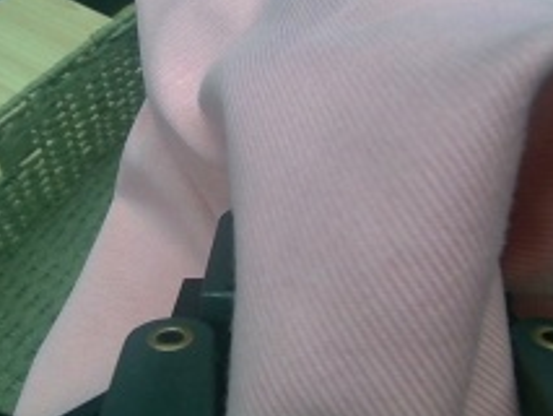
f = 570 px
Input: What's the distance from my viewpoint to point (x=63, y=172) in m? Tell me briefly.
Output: Roughly 0.425 m from the viewpoint.
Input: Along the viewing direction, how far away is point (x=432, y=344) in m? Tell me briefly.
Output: Looks like 0.063 m.
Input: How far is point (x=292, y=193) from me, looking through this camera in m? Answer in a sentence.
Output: I'd estimate 0.070 m.
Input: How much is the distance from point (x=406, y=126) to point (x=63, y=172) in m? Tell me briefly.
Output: About 0.400 m apart.
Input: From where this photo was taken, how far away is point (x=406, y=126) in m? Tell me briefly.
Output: Around 0.067 m.
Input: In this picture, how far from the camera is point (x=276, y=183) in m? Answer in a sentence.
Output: Point (x=276, y=183) sits about 0.072 m away.
